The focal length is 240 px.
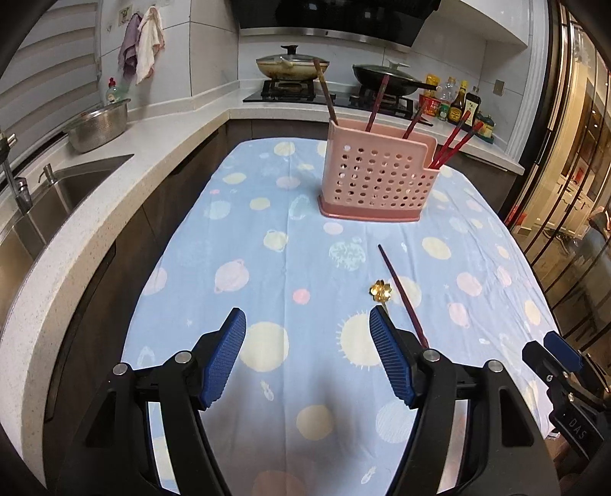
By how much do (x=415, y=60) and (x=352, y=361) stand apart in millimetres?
1454

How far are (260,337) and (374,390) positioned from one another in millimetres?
126

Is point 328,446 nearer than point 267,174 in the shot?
Yes

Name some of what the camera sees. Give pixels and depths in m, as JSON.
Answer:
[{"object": "tablecloth", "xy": [237, 237], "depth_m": 0.316}]

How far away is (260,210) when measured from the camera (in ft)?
1.188

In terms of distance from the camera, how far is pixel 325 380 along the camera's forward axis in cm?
19.7

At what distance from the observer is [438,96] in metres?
0.985

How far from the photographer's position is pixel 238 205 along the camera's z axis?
36.6 centimetres

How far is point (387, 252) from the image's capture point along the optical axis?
0.322 m

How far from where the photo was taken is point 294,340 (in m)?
0.224

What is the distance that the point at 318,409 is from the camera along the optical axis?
175 millimetres

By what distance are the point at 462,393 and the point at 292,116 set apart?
31.49 inches

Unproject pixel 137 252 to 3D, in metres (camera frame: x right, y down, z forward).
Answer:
(-0.307, 0.008, 0.347)

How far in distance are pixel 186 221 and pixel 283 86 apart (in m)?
0.838

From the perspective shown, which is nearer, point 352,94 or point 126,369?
point 126,369

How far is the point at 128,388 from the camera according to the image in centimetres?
5.3

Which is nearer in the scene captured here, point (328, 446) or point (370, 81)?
point (328, 446)

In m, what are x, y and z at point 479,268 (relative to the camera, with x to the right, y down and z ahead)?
(0.289, 0.034, 0.315)
